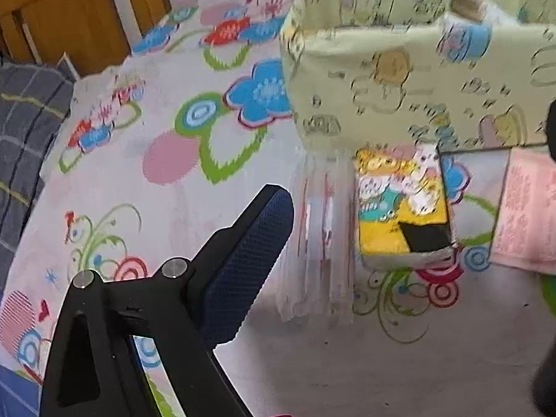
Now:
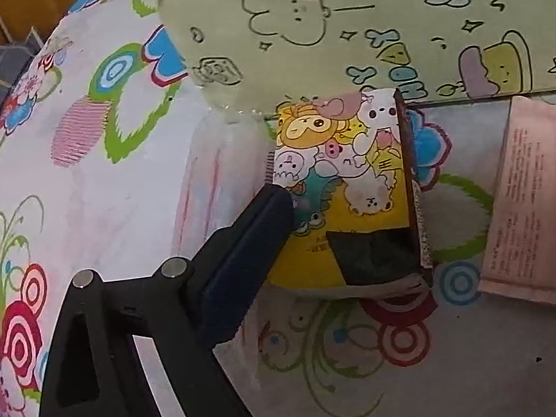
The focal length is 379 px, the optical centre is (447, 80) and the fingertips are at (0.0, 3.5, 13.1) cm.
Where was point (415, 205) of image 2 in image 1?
[449, 211]
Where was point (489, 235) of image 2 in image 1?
[495, 230]
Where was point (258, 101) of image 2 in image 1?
[348, 145]
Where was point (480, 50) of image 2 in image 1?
[493, 118]
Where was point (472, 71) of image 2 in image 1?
[487, 131]
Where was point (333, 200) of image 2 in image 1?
[401, 205]
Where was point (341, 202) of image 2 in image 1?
[405, 207]
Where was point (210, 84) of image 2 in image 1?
[313, 133]
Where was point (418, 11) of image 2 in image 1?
[457, 94]
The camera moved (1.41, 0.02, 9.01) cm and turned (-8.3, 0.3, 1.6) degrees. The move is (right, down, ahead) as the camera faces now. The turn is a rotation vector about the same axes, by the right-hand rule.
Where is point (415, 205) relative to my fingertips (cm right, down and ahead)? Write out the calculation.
Match in image 1: (449, 211)
Lens distortion: small
With the camera's turn undone = (449, 211) rotated by (8.3, -0.3, -1.6) degrees = (450, 152)
Disparity in y = 152 - 205 = -53 px
Pixels from centre = 152 - 80 = 72 px
Depth = (focal length * move down - pixels from centre * move ahead) / disparity = (379 * 0.02 - 72 * 9.01) / (-53) = (7.58 - 648.72) / (-53) = -641.14 / (-53) = 12.1 cm
Right of the camera = (x - centre x) * depth / focal length = (415 - 447) * 12.1 / 379 = -1.0 cm
Down from the camera = (y - centre y) * depth / focal length = (205 - 80) * 12.1 / 379 = 4.0 cm
From the fingertips = (right, down, depth) - fingertips = (-1.0, 4.0, 12.1) - (0.0, 3.5, 13.1) = (-1.0, 0.5, -1.0) cm
Is that point where the fingertips would close? yes
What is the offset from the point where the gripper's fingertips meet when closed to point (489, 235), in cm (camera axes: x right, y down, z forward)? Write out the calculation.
Match in image 1: (495, 230)
Lens distortion: small
With the camera's turn undone = (495, 230) rotated by (8.3, -0.3, -1.6) degrees = (494, 168)
Disparity in y = 168 - 235 = -67 px
Pixels from centre = 168 - 80 = 88 px
Depth = (focal length * move down - pixels from centre * move ahead) / disparity = (379 * 0.02 - 88 * 9.01) / (-67) = (7.58 - 792.88) / (-67) = -785.3 / (-67) = 11.7 cm
Right of the camera ~ 1.4 cm
Down from the camera ~ 5.1 cm
From the fingertips = (right, down, depth) - fingertips = (1.4, 5.1, 11.7) - (0.0, 3.5, 13.1) = (1.4, 1.6, -1.4) cm
Is that point where the fingertips would close? maybe
